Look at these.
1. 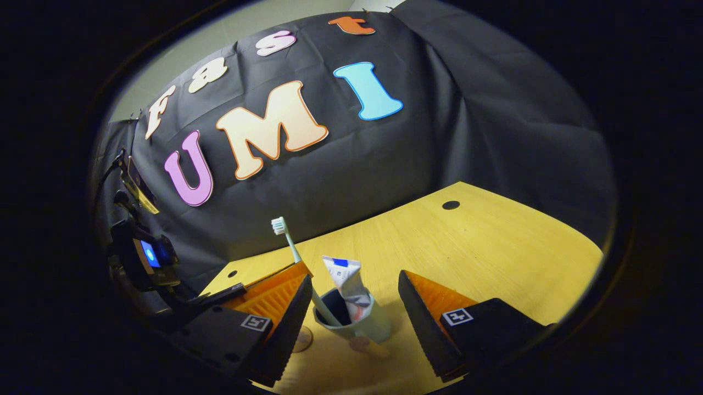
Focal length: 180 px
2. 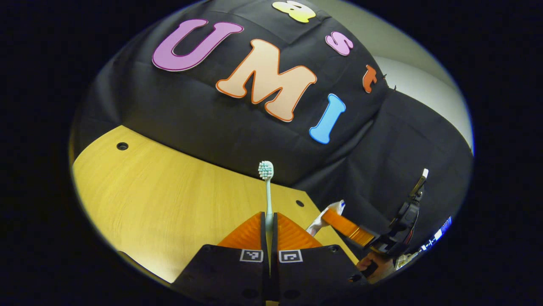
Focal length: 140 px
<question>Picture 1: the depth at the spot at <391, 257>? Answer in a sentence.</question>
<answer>The distance from the camera to the spot at <391, 257> is 36.4 cm.</answer>
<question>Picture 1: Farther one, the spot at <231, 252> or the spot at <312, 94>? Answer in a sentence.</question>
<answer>Of the spot at <231, 252> and the spot at <312, 94>, the more distant from the viewpoint is the spot at <231, 252>.</answer>
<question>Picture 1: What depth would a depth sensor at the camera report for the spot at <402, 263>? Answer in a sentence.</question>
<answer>Seen from the camera, the spot at <402, 263> lies at a depth of 33.2 cm.</answer>
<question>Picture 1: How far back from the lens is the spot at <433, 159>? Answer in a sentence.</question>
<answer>From where the picture was taken, the spot at <433, 159> is about 57.6 cm away.</answer>
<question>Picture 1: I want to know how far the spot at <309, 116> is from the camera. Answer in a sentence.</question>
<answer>Judging by eye, the spot at <309, 116> is 49.3 cm from the camera.</answer>
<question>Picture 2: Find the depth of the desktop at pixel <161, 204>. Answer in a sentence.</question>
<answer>The z-distance from the camera to the desktop at pixel <161, 204> is 23.6 cm.</answer>
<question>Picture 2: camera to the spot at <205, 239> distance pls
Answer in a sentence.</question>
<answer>Relative to the camera, the spot at <205, 239> sits at a depth of 23.1 cm.</answer>
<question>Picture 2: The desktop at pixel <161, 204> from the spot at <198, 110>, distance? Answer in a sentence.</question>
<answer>Between the desktop at pixel <161, 204> and the spot at <198, 110>, the distance is 37.3 cm.</answer>
